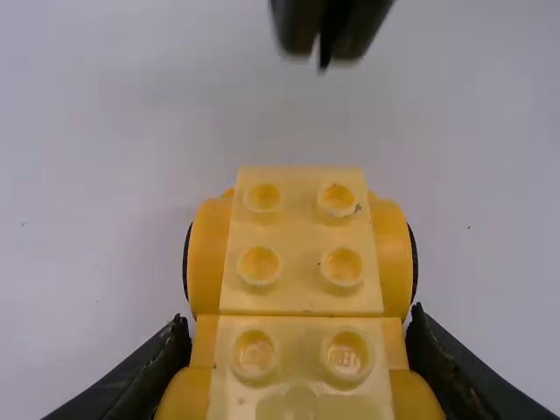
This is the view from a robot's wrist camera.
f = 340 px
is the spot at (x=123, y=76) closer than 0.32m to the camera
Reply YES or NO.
YES
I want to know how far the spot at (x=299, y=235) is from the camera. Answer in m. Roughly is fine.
0.08m.
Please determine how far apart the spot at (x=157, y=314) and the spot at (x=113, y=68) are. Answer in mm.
I get 139mm.
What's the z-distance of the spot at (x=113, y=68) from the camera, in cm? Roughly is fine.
The spot at (x=113, y=68) sits about 18cm away.
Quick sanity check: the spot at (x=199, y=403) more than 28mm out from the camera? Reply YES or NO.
YES
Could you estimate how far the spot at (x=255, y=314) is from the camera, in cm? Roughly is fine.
Roughly 7cm.
